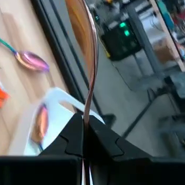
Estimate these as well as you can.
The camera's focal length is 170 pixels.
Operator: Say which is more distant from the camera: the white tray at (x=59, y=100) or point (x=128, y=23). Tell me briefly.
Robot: Point (x=128, y=23) is deeper.
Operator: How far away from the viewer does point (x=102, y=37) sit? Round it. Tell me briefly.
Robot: Roughly 282 cm from the viewpoint.
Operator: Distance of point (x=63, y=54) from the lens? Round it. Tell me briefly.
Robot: About 40 cm.
